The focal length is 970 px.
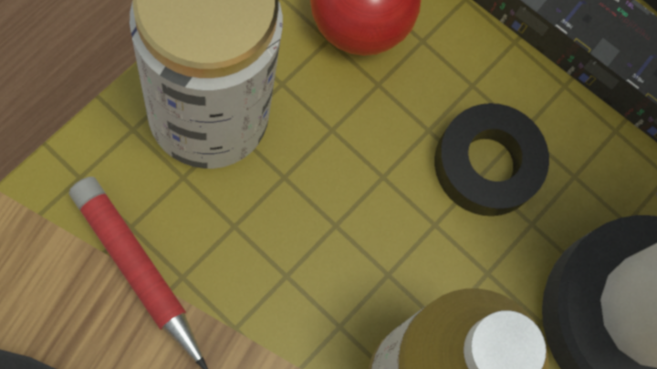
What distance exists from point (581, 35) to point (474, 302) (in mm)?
218

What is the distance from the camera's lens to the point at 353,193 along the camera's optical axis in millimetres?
566

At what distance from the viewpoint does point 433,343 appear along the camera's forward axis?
1.372 feet

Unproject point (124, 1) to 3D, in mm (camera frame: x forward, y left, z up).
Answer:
(1314, 277, 249)

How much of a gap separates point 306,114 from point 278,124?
1.8cm

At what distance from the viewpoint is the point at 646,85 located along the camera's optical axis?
1.860 feet

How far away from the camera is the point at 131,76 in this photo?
0.571m

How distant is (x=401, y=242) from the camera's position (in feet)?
1.841

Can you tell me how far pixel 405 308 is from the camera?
0.551 meters

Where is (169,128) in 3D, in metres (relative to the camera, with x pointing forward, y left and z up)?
(0.506, 0.083, 0.029)

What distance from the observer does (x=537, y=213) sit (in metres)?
0.575

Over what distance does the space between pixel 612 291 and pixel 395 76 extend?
0.593ft

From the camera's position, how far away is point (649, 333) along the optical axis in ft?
1.580

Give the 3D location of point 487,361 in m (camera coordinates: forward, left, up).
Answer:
(0.384, -0.063, -0.070)

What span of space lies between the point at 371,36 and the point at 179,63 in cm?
15.9

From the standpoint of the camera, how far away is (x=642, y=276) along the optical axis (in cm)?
47.9
